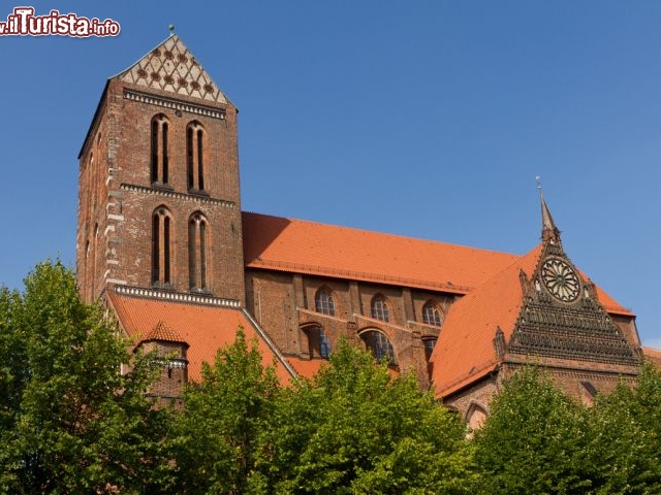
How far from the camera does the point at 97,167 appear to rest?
37.7 metres

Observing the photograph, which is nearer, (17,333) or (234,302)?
(17,333)

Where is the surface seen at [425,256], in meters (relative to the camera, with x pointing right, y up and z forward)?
(4.28, -0.40, 43.44)

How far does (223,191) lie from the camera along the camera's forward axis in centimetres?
3768

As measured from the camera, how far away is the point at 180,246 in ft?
116

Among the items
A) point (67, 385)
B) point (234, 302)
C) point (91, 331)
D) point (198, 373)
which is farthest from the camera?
point (234, 302)

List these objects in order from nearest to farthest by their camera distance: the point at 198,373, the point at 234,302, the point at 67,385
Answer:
the point at 67,385
the point at 198,373
the point at 234,302

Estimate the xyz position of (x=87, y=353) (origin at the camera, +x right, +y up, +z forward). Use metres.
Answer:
(-5.19, -2.26, 20.50)

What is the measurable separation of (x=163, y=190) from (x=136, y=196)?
116cm

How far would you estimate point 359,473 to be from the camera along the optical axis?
21965 millimetres

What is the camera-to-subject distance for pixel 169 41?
39199 millimetres

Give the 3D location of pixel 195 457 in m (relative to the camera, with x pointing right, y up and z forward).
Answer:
(-2.99, -4.67, 21.33)

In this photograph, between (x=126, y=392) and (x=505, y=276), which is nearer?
(x=126, y=392)

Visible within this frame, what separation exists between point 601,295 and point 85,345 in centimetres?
2773

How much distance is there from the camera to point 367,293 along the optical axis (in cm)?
3933

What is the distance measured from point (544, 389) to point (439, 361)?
33.2 feet

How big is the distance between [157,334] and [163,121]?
43.4 feet

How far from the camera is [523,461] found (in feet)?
80.8

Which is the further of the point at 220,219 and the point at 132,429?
the point at 220,219

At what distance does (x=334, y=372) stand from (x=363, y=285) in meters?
14.2

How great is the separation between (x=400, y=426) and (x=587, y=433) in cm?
525

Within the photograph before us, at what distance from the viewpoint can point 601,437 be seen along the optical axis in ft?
81.9

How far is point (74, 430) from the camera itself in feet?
65.7
